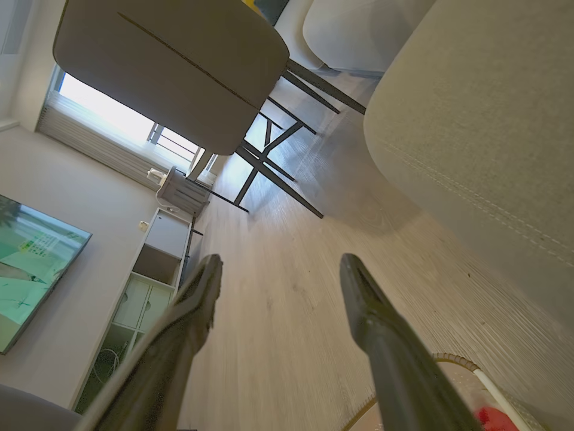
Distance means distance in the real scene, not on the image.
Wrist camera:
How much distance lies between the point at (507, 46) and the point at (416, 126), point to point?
10.3 cm
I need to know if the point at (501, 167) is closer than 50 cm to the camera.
Yes
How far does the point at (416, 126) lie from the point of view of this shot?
32.2 cm
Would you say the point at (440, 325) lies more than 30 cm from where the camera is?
Yes
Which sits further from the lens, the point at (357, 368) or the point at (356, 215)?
The point at (356, 215)
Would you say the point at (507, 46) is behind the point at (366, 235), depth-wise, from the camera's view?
No
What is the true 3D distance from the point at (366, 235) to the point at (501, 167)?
66.1 cm
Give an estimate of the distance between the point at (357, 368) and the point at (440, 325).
23.0 cm
